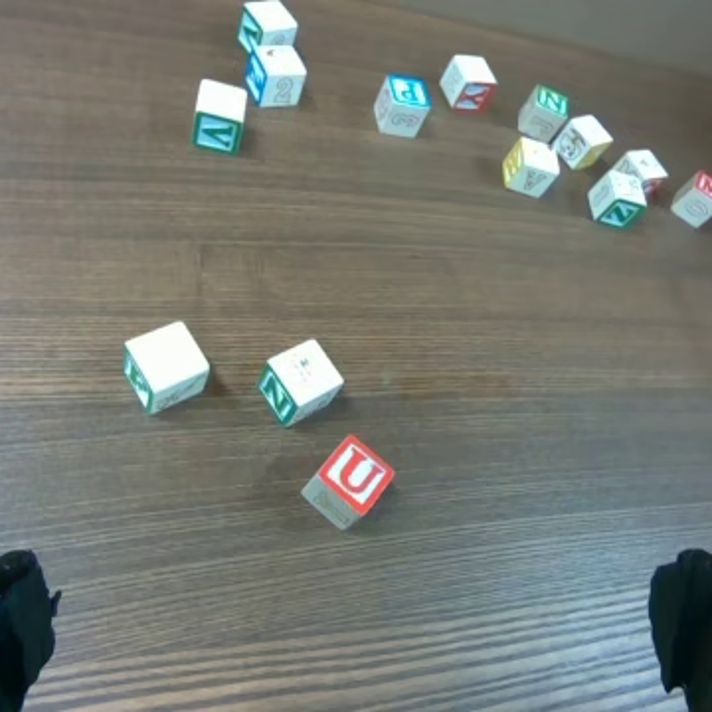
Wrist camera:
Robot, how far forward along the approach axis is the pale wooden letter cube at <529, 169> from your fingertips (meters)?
Still 0.424 m.
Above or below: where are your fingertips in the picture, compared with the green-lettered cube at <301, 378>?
In the picture, the fingertips are below the green-lettered cube at <301, 378>.
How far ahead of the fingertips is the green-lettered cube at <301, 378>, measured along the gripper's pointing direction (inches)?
8.4 in ahead.
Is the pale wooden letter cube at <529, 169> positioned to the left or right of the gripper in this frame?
Right for the pale wooden letter cube at <529, 169>.
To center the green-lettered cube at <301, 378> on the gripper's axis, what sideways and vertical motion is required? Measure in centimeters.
To line the gripper up with the green-lettered cube at <301, 378> in its own frame, it should move 3.0 cm to the left and 7.9 cm down.
